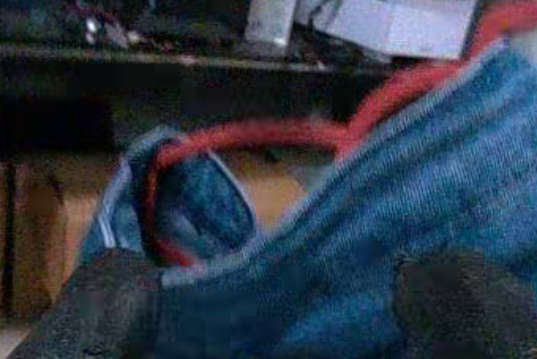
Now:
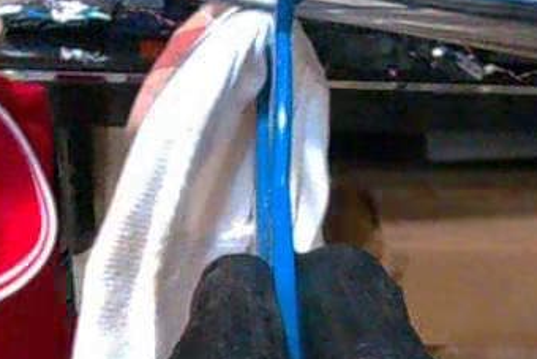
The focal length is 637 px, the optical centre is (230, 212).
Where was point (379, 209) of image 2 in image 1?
[60, 188]
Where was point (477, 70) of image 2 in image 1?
[122, 39]
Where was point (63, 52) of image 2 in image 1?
out of view
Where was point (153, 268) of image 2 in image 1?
out of view
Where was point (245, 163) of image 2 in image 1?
out of view
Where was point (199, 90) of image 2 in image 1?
out of view
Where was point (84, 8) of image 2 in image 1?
out of view
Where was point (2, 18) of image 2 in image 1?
out of view
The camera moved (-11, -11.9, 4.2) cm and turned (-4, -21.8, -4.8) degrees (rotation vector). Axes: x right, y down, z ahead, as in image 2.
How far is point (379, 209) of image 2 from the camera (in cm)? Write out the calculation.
Match in image 1: (60, 188)
Lens distortion: small
Without the rotation = (60, 188) rotated by (4, 21.8, 4.8) degrees = (311, 140)
Shift in y = 140 − 209 = -69 px
Pixels from centre = 140 − 212 = -72 px
Depth = (focal length × move down − pixels from centre × move ahead) ÷ shift = (637 × (-11.9) − (-72) × 4.2) ÷ (-69) = (-7580.3 − (-302.4)) ÷ (-69) = -7277.9 ÷ (-69) = 105.5 cm
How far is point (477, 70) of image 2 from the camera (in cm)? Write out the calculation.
Match in image 1: (122, 39)
Lens distortion: small
Without the rotation = (122, 39) rotated by (4, 21.8, 4.8) degrees = (385, -11)
Shift in x = 385 − 477 = -92 px
Pixels from centre = 385 − 230 = 155 px
Depth = (focal length × move right − pixels from centre × move ahead) ÷ shift = (637 × (-11) − 155 × 4.2) ÷ (-92) = (-7007 − 651) ÷ (-92) = -7658 ÷ (-92) = 83.2 cm
